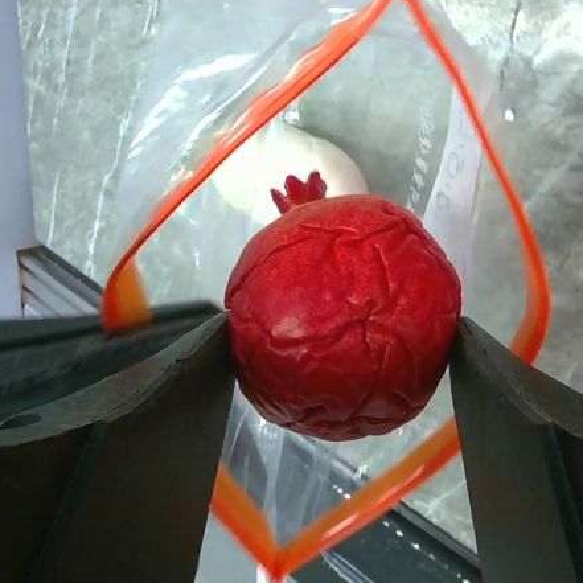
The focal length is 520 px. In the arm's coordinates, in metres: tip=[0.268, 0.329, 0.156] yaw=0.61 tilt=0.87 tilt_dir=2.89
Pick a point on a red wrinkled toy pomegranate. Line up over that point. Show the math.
Red wrinkled toy pomegranate: at (344, 312)
Going straight down, the gripper lands at: (342, 327)
Offset right in the picture ≈ 0.020 m
Offset up in the picture ≈ 0.015 m
Picture right, in the arm's axes = (cos(yaw), sin(yaw)) = (cos(0.61), sin(0.61)) = (0.820, 0.573)
Picture up, in the arm's axes = (-sin(yaw), cos(yaw)) = (-0.573, 0.820)
Move = offset right × picture right + offset up × picture up = 0.020 × (0.820, 0.573) + 0.015 × (-0.573, 0.820) = (0.008, 0.024) m
Goal = tip + move = (0.268, 0.329) + (0.008, 0.024) = (0.276, 0.353) m
Distance to move = √(0.008² + 0.024²) = 0.025 m
Lined up before the move (within 0.02 m)? 0.025 ≥ 0.02, so no
